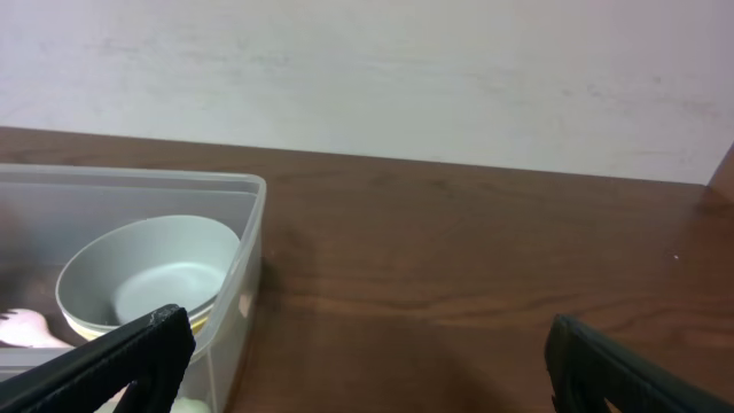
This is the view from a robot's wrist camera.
Camera-to-point x=119, y=99 range? Use centimeters. Tell me briefly.
=> About 57.9 centimetres from the camera.
Checking: how far is point x=424, y=117 from point x=452, y=71? Use centimeters. Answer in a sentence.
=> I get 7.7 centimetres.
I need to know: is point x=452, y=71 over 70 centimetres from the camera? (Y/N)
=> N
How much distance separates the camera from point x=418, y=215? Use centimeters. Tell me briefly.
=> Roughly 47.2 centimetres from the viewpoint.
If I'm looking through this camera, how far away is point x=169, y=395? Use centimeters. Answer in a sentence.
=> I'd say 8.7 centimetres.
